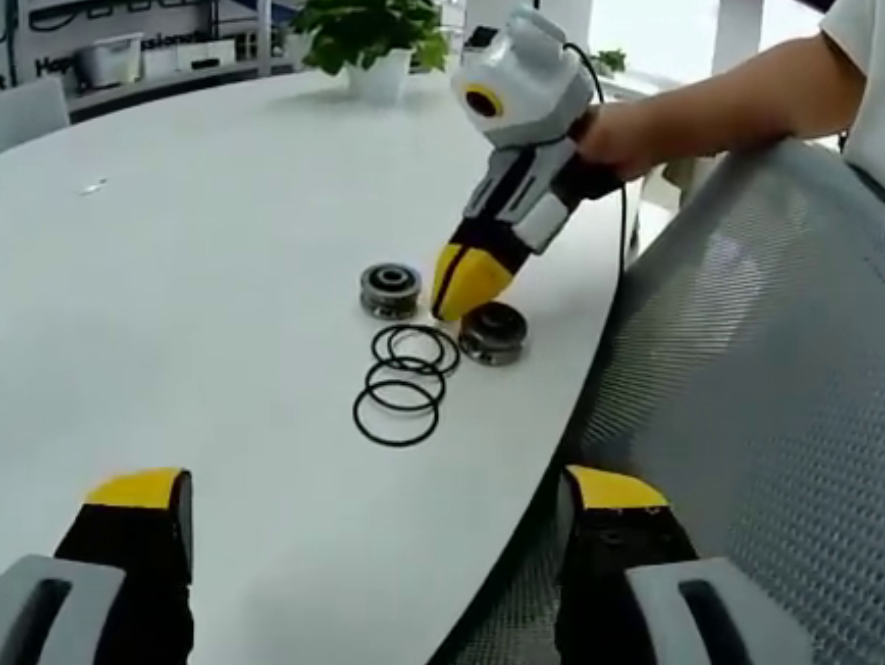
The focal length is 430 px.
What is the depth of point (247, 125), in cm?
70.4
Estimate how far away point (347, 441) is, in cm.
20.1
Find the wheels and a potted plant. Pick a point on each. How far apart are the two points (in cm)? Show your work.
Wheels: at (392, 290), depth ≈ 27.9 cm
Potted plant: at (363, 29), depth ≈ 80.4 cm
Gap across the image ≈ 53.7 cm
Depth gap = 80.4 - 27.9 = 52.5 cm
Straight-line distance = sqrt(gap across the image^2 + depth gap^2) = sqrt(53.7^2 + 52.5^2) = 75.1 cm
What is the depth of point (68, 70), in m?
1.776
